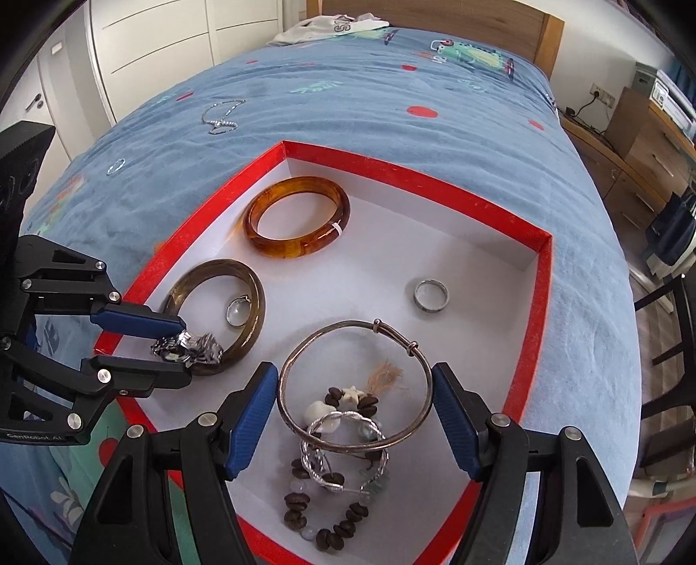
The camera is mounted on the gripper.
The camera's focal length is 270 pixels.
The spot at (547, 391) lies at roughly 0.116 meters from the camera.
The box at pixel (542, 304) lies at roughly 0.105 meters from the camera.
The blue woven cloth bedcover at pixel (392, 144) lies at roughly 0.237 meters from the camera.
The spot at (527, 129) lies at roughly 0.339 meters from the camera.
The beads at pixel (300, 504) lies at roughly 0.092 meters from the camera.
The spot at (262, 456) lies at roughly 0.107 meters from the camera.
